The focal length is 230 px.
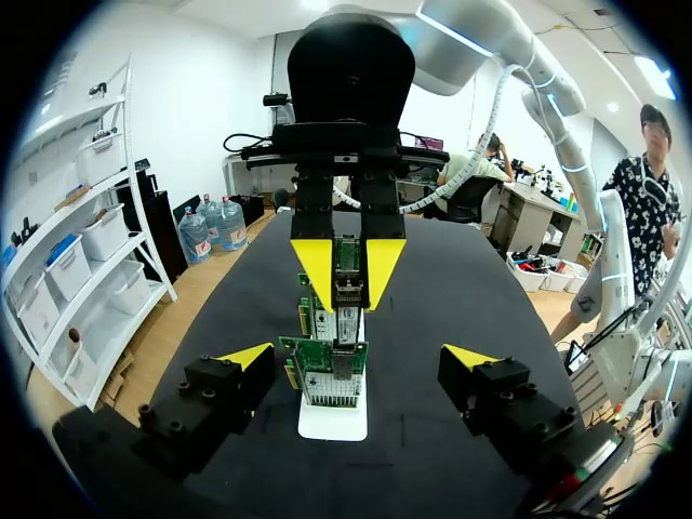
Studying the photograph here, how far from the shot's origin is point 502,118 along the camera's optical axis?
2.116 meters

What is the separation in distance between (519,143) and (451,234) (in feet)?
9.734

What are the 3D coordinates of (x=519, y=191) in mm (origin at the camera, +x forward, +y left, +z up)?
(1612, -1488, 662)

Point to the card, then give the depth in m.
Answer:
(325,371), 0.173 m

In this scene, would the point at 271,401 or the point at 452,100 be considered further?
the point at 452,100

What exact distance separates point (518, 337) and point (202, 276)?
1956 millimetres

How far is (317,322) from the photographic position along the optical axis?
24.2 cm

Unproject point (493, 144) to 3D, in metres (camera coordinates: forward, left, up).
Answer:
(1.392, -1.095, 0.960)

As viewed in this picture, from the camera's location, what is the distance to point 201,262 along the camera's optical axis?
167.4 cm

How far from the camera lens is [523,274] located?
148.5cm

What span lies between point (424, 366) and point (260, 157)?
12.53 inches

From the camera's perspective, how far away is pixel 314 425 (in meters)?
0.214

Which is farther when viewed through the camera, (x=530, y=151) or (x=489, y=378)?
(x=530, y=151)

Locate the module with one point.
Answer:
(348,290)

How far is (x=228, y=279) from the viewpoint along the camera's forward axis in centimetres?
42.2

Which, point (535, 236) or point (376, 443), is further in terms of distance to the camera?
point (535, 236)

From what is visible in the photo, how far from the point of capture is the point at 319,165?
0.412 feet

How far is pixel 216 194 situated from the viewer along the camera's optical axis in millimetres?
2263

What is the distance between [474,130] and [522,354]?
10.140ft
